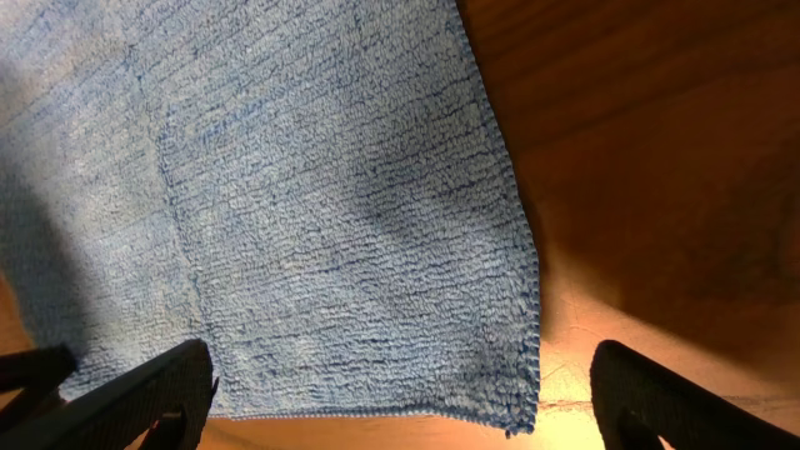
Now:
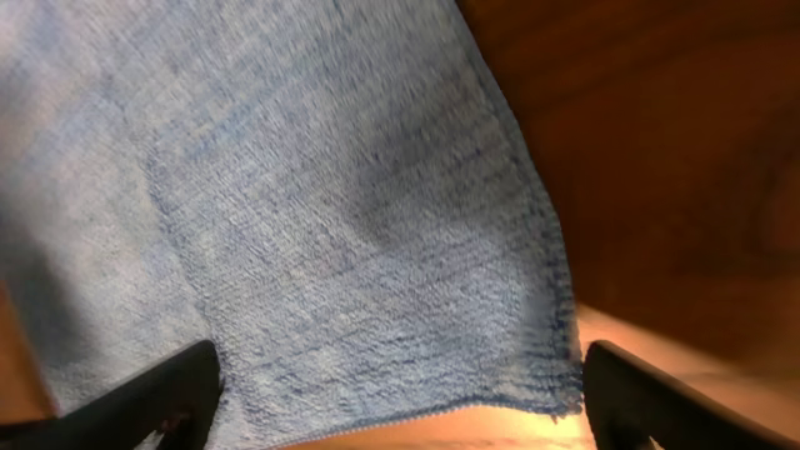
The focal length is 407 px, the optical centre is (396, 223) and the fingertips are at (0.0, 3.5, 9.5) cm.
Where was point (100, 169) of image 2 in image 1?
[110, 131]
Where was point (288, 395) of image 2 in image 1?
[262, 373]
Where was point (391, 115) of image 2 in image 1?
[393, 135]
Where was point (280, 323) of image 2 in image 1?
[264, 306]
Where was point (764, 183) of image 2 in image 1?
[782, 208]
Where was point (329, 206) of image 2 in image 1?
[324, 208]
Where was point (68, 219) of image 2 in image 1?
[73, 172]
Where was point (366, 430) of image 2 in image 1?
[330, 417]
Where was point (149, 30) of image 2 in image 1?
[174, 9]
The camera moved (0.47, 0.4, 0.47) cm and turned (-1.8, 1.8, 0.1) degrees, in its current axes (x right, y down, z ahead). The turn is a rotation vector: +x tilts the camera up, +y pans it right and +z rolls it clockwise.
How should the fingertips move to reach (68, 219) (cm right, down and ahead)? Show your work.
In image 1: (73, 172)
Lens distortion: too large to triangulate
Depth by eye ≈ 20.6 cm
Right of the camera ≈ -16.8 cm
Down from the camera ≈ -0.2 cm
From the fingertips = (right, down, depth) − fingertips = (-16.8, -0.2, 20.6) − (0.0, 3.5, 9.5) = (-16.8, -3.7, 11.1) cm
Between the fingers? no
